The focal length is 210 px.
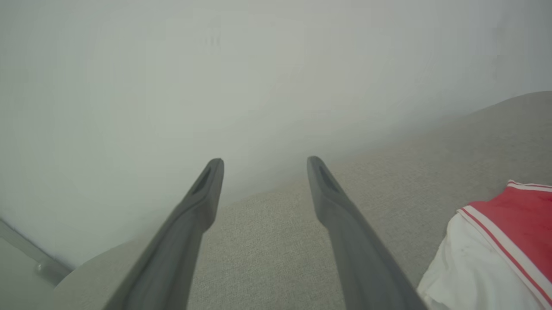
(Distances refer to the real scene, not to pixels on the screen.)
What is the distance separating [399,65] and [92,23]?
0.645 meters

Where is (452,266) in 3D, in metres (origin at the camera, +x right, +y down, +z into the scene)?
(0.173, 0.117, 0.197)

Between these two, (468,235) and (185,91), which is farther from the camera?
(185,91)

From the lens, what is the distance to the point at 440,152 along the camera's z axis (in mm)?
341

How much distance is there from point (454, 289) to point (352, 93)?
42.6 centimetres

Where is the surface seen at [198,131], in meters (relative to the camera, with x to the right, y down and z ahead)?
(-0.176, -0.036, 0.479)

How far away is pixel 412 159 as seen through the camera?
0.346 metres

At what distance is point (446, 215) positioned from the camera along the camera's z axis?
9.52 inches

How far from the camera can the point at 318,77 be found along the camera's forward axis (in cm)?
48.0

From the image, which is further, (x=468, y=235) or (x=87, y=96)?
(x=87, y=96)

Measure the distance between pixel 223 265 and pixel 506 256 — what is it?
0.306 metres

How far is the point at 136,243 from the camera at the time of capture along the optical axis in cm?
36.4

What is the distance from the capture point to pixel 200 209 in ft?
0.265

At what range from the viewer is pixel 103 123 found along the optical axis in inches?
16.93

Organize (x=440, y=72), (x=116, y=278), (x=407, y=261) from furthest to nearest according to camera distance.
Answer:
1. (x=440, y=72)
2. (x=116, y=278)
3. (x=407, y=261)

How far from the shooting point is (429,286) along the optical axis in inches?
7.42

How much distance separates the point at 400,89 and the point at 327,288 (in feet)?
1.697

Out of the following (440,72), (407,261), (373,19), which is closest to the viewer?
(407,261)

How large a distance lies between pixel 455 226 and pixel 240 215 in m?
0.285

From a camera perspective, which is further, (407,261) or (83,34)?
(83,34)

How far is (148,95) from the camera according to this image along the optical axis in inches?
16.70

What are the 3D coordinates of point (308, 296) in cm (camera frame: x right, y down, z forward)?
(3.3, 15.2, 21.1)

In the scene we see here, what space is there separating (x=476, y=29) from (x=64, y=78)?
0.940 metres
